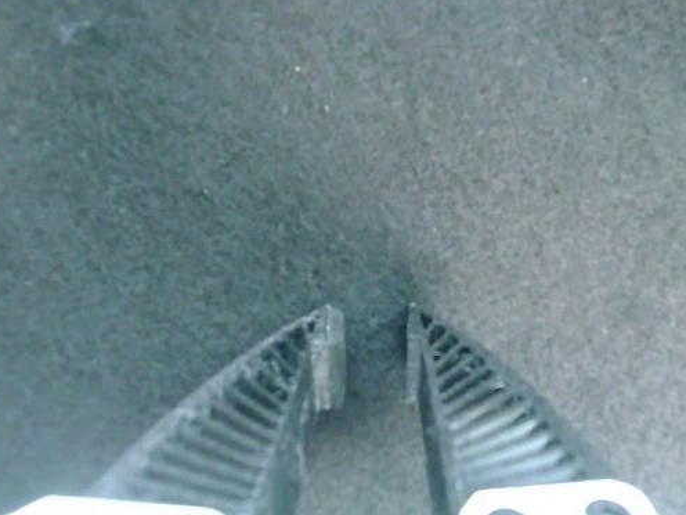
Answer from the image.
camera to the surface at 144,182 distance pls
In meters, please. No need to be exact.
approx. 0.15m
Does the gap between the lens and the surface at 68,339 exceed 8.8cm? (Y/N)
Y
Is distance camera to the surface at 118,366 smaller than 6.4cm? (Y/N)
N
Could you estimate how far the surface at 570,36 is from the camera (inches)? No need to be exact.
approx. 6in
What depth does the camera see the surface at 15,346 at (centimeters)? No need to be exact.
approx. 15cm
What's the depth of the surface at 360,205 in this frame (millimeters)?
approx. 146mm
